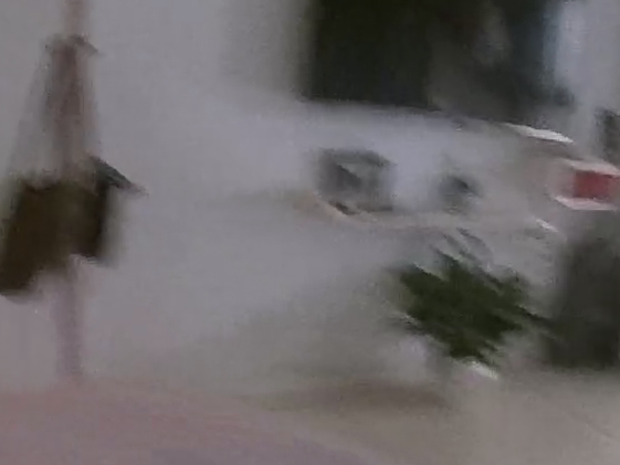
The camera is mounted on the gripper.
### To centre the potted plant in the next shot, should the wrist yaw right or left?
right

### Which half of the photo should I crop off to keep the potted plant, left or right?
left

